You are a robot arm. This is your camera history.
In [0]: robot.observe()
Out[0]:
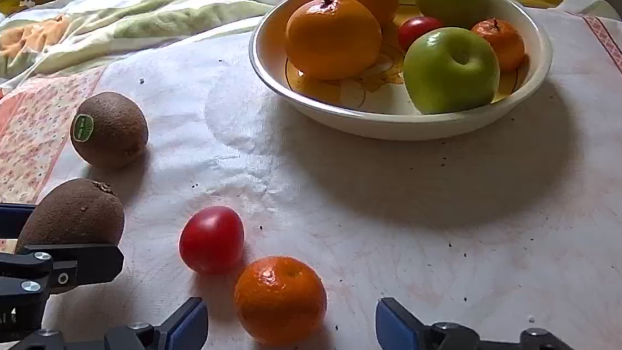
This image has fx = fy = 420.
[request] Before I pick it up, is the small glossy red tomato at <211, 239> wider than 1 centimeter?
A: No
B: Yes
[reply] B
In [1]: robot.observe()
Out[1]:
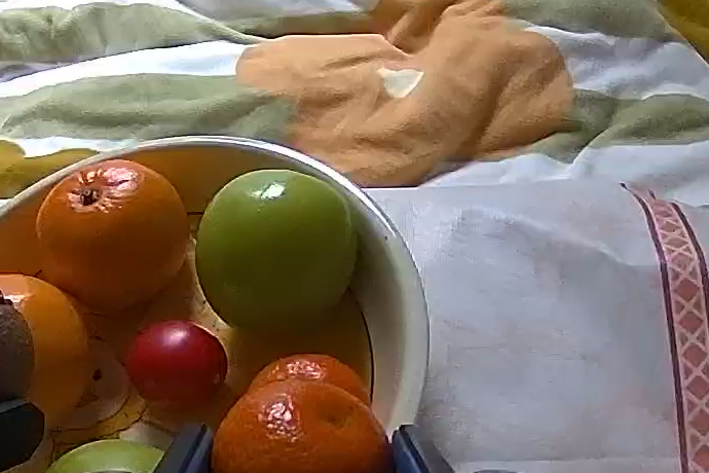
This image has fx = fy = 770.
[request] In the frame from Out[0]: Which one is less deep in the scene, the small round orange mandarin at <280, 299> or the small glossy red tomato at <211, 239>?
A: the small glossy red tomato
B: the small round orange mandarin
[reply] B
